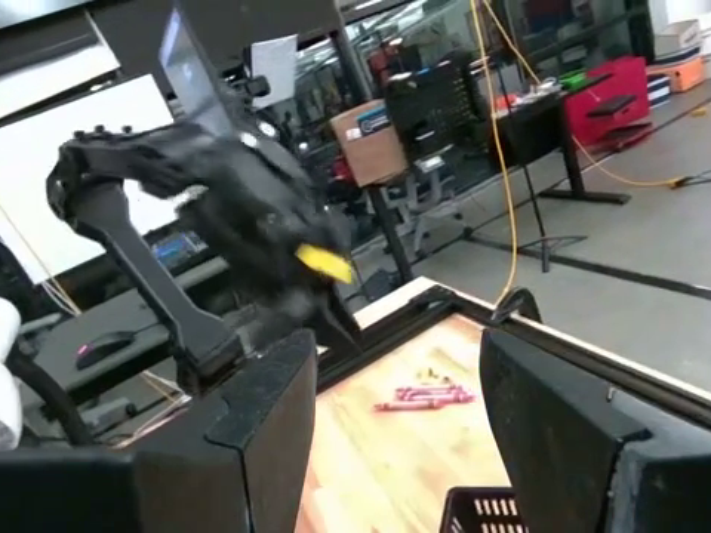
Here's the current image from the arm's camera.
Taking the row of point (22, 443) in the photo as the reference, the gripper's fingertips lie above it.
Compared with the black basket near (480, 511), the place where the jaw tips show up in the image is higher.
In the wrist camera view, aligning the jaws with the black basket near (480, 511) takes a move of 3.4 inches right and 10.4 inches down.
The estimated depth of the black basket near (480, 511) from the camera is 15.1 inches.
